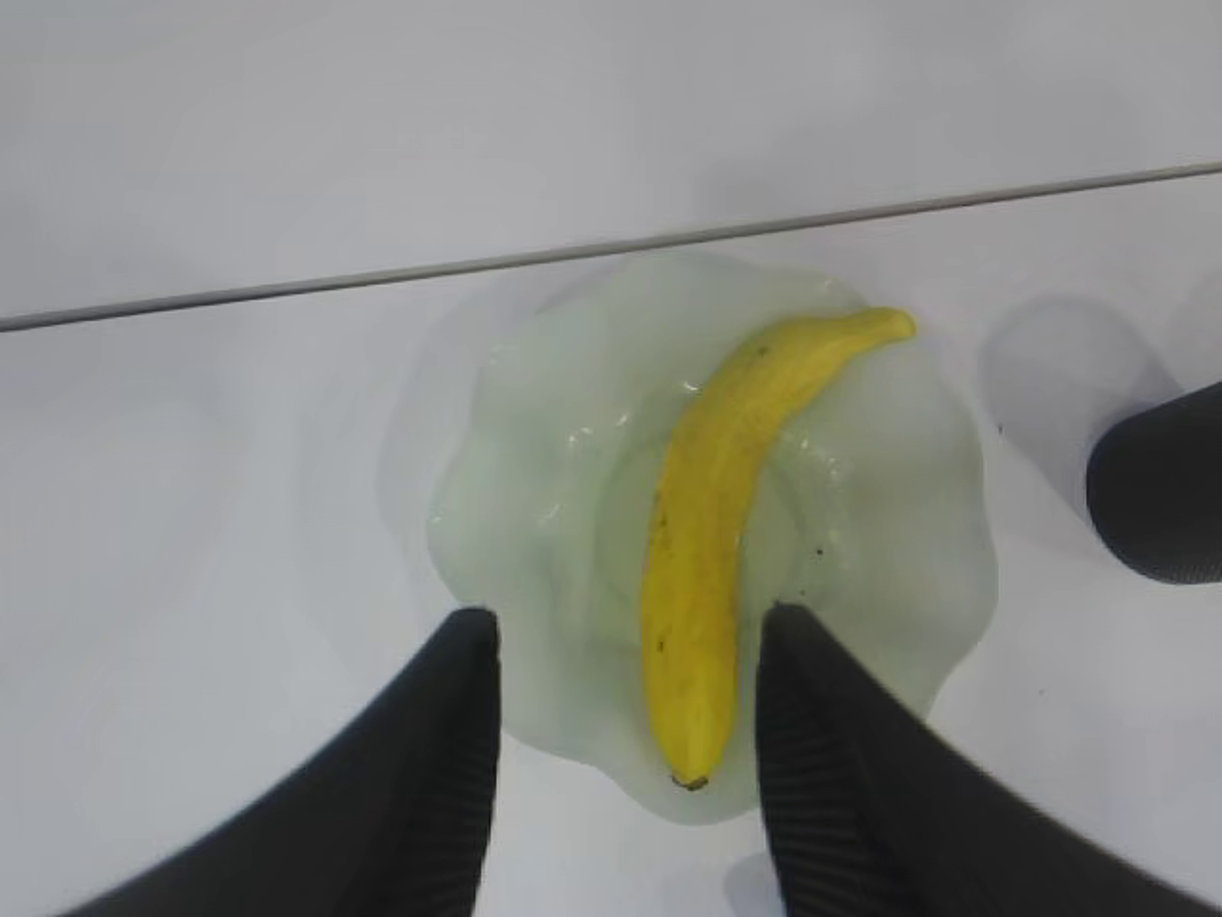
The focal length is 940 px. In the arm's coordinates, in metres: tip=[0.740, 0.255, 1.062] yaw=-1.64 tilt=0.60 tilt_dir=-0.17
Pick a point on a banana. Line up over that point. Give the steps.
Banana: pixel (722, 438)
Where the gripper would land: (574, 656)
Offset right in the image ≈ 0.057 m
Offset up in the image ≈ 0.087 m
Image right, in the arm's axes = (cos(yaw), sin(yaw)) = (cos(-1.64), sin(-1.64)) = (-0.069, -0.998)
Image up, in the arm's axes = (-sin(yaw), cos(yaw)) = (0.998, -0.069)
Move = offset right × image right + offset up × image up = 0.057 × (-0.069, -0.998) + 0.087 × (0.998, -0.069) = (0.083, -0.063) m
Goal = tip + move = (0.740, 0.255) + (0.083, -0.063) = (0.823, 0.192) m
Distance to move = √(0.083² + (-0.063)²) = 0.104 m
Lined up before the move (within 0.02 m)? 0.104 ≥ 0.02, so no
